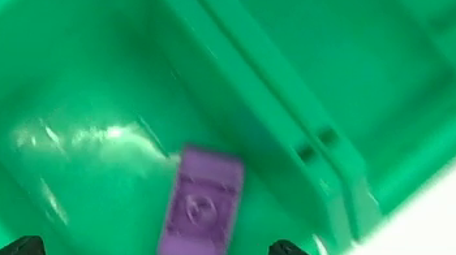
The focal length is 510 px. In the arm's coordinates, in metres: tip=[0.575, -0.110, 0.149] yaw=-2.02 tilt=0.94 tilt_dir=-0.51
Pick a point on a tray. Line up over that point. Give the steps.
Tray: pixel (73, 145)
Going straight down, the gripper lands at: (141, 236)
Gap right in the image ≈ -0.036 m
Gap up in the image ≈ 0.046 m
Image right, in the arm's axes = (cos(yaw), sin(yaw)) = (cos(-2.02), sin(-2.02)) = (-0.434, -0.901)
Image up, in the arm's axes = (-sin(yaw), cos(yaw)) = (0.901, -0.434)
Move = gap right × image right + gap up × image up = -0.036 × (-0.434, -0.901) + 0.046 × (0.901, -0.434) = (0.057, 0.012) m
New position = tip + move = (0.575, -0.110) + (0.057, 0.012) = (0.632, -0.098) m
Distance to move = √(0.057² + 0.012²) = 0.058 m
Lined up before moving (within 0.02 m)? 0.058 ≥ 0.02, so no
